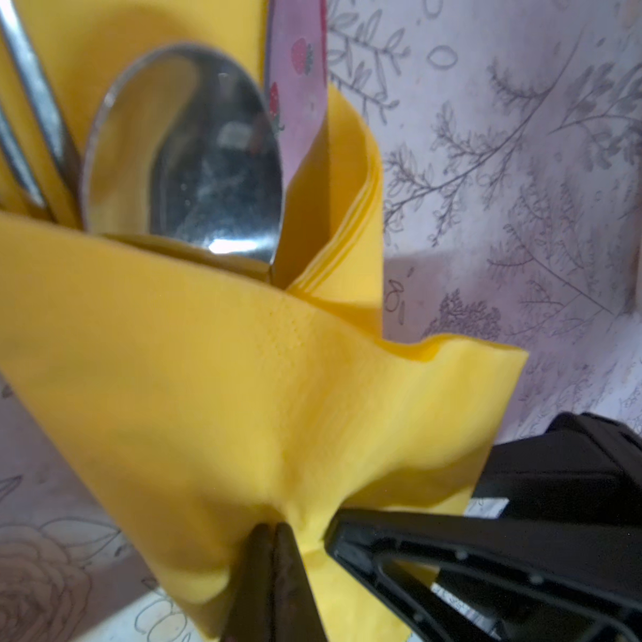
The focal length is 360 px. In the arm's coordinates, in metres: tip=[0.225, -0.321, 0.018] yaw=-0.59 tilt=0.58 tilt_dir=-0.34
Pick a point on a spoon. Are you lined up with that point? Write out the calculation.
Spoon: at (158, 210)
Where the gripper would land: (252, 519)
Gap right in the image ≈ -0.021 m
Gap up in the image ≈ 0.078 m
Image right, in the arm's axes = (cos(yaw), sin(yaw)) = (cos(-0.59), sin(-0.59)) = (0.831, -0.556)
Image up, in the arm's axes = (-sin(yaw), cos(yaw)) = (0.556, 0.831)
Move = gap right × image right + gap up × image up = -0.021 × (0.831, -0.556) + 0.078 × (0.556, 0.831) = (0.026, 0.076) m
Goal = tip + move = (0.225, -0.321) + (0.026, 0.076) = (0.251, -0.245) m
Distance to move = √(0.026² + 0.076²) = 0.080 m
Lined up (within 0.02 m)? 0.080 ≥ 0.02, so no
